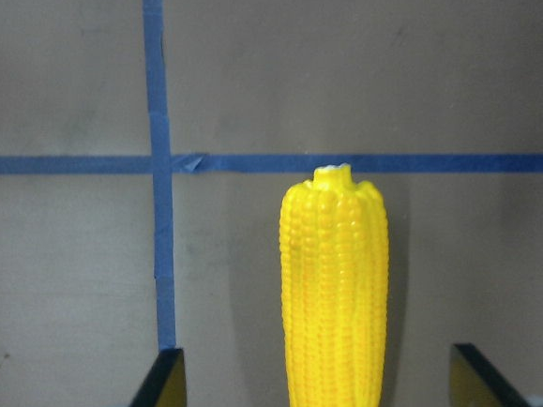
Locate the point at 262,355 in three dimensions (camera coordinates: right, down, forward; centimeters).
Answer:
(-0.5, 8.5, 24.4)

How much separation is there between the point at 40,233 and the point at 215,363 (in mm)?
119

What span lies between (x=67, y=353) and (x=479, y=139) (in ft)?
0.831

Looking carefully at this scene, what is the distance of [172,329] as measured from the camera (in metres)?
0.244

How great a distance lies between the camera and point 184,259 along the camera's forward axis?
238mm

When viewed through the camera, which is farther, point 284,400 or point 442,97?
point 284,400

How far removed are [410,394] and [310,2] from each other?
0.713 ft

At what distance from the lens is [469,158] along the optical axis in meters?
0.223

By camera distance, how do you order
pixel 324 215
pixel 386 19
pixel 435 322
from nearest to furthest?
pixel 324 215
pixel 386 19
pixel 435 322

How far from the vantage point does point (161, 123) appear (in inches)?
8.94

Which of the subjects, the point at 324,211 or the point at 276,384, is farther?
the point at 276,384

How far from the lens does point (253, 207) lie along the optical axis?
0.760ft

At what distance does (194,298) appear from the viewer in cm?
24.1

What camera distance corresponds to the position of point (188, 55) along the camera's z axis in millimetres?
221

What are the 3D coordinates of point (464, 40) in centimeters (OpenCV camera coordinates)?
(9.6, -8.1, 21.4)

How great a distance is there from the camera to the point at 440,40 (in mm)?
215

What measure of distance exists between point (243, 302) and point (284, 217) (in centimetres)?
6.5

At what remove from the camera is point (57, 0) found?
8.66 inches

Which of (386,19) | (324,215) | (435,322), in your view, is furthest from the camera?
(435,322)

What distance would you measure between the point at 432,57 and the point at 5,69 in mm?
219

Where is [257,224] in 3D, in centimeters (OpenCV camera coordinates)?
(-0.7, 1.1, 23.3)

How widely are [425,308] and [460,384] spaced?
10.2cm

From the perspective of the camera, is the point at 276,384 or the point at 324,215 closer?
the point at 324,215
